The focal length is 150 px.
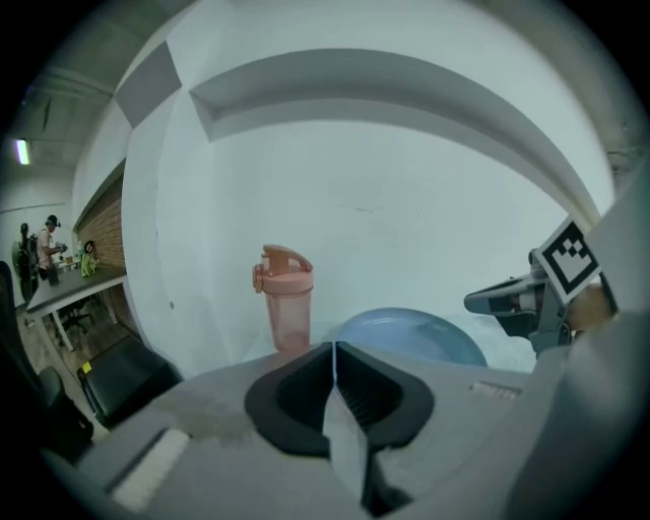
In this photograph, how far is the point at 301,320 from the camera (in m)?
0.243

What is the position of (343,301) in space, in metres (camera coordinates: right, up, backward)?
(0.049, -0.125, -0.482)

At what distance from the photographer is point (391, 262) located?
17.59 inches

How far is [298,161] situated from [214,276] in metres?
0.505

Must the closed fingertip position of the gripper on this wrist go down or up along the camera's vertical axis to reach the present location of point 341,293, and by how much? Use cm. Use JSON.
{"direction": "down", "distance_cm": 4.4}

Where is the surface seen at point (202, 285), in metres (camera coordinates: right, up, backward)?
(-0.471, -0.087, -0.471)

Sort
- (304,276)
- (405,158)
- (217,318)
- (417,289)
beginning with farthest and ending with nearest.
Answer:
(217,318), (417,289), (405,158), (304,276)

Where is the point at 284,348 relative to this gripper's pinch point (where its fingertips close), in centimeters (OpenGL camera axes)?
(-8.5, -9.8, -13.2)

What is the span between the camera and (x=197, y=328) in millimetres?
436

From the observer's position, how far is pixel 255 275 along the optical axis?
209 millimetres

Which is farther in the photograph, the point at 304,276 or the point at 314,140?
the point at 314,140

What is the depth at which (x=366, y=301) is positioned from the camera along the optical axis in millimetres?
477

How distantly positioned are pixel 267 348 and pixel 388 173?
53.2 centimetres

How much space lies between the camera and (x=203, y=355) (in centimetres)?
44.4

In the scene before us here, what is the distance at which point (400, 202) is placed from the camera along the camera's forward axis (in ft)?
1.344

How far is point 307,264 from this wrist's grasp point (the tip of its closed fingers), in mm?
148

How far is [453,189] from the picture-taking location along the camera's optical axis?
0.382m

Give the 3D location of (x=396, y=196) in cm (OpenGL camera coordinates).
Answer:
(20.0, 19.5, -40.7)

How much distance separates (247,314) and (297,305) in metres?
0.417

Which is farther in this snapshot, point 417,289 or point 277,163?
point 417,289

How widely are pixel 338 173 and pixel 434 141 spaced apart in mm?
337

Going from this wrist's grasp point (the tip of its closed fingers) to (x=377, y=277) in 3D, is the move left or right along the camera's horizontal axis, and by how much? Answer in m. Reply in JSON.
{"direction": "right", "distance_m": 0.143}

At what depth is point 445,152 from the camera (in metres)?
0.356

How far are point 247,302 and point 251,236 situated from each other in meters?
0.243

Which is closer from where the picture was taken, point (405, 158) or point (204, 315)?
point (405, 158)

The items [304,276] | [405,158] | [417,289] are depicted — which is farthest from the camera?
[417,289]

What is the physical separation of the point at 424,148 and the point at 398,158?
0.100 m
